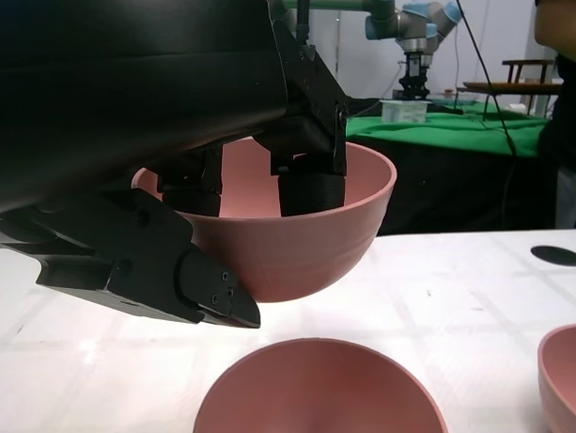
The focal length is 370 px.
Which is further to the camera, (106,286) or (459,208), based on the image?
(459,208)

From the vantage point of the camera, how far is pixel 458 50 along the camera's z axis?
170.9cm

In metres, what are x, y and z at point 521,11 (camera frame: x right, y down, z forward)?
(1.097, -0.964, 1.708)

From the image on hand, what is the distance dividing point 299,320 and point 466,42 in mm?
1822

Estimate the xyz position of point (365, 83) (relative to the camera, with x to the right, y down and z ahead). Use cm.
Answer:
(39.7, -67.8, 188.0)

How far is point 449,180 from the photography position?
83.8 centimetres

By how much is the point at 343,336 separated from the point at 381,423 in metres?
0.128

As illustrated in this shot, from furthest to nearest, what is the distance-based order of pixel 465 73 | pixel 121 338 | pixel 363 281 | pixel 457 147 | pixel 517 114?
1. pixel 465 73
2. pixel 517 114
3. pixel 457 147
4. pixel 363 281
5. pixel 121 338

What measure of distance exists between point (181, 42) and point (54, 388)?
0.996ft

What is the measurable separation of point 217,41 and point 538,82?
126.0 cm

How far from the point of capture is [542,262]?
45.7cm

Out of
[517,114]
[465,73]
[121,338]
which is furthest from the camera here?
[465,73]

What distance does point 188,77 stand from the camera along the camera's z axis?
0.067m

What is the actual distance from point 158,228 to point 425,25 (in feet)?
4.200

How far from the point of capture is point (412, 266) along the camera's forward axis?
45.0 centimetres

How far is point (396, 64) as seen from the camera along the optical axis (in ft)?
6.048

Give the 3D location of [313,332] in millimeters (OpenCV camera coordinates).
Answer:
(23, 104, 334)

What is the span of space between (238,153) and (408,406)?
0.538 ft

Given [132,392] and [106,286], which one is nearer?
[106,286]

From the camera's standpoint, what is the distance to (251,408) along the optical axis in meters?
0.210

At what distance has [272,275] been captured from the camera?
0.137 m

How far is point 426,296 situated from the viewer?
38.8cm

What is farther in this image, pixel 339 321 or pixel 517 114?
pixel 517 114
